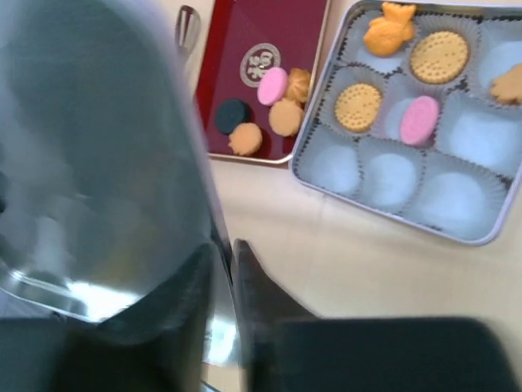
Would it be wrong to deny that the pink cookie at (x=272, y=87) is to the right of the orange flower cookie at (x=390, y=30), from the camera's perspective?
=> no
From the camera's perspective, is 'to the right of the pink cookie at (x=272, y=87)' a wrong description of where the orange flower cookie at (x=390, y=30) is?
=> no
